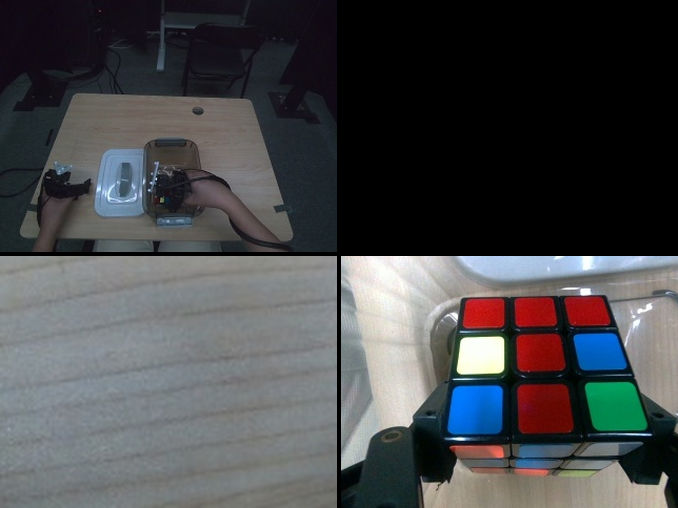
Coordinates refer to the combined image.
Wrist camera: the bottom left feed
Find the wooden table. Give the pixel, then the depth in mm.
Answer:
[104,318], 108 mm

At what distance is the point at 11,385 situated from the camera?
0.101 metres

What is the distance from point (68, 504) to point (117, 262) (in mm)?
50

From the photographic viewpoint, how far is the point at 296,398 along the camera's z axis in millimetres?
104

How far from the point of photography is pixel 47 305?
0.108 metres

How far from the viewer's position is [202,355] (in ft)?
0.348

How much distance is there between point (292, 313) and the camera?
11.1 cm

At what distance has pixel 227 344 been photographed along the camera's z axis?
107 millimetres

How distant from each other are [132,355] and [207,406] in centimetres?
1.7

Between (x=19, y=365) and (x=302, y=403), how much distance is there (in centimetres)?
5.3

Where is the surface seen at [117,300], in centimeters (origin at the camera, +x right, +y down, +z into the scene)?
(-1.0, -1.6, 10.9)

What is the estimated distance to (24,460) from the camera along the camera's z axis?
0.314 feet

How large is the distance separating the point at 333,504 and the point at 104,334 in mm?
51

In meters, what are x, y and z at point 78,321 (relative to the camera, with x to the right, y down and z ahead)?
(-0.018, -0.012, 0.107)

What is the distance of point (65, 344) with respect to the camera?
10.5cm
